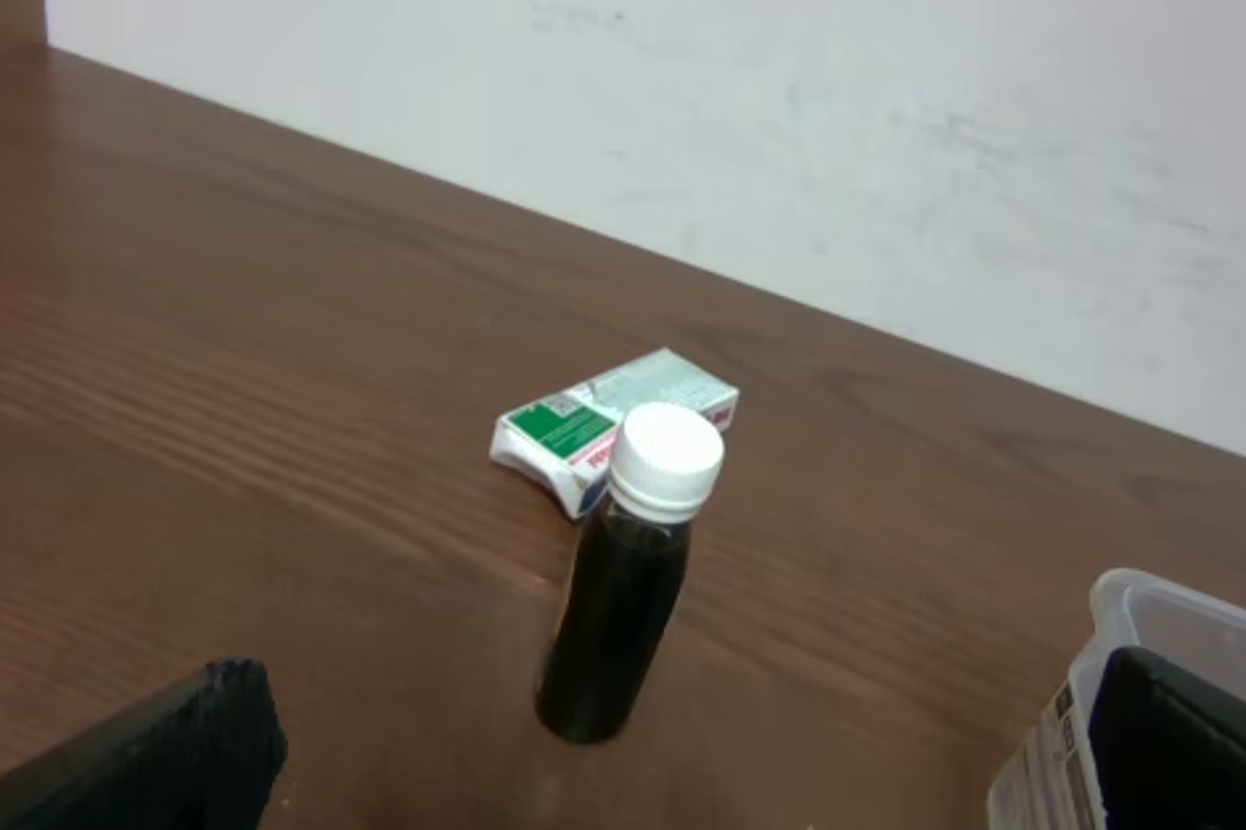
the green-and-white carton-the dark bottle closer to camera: the dark bottle
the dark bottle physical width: 0.03 m
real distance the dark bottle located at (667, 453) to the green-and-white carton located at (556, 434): 0.14 m
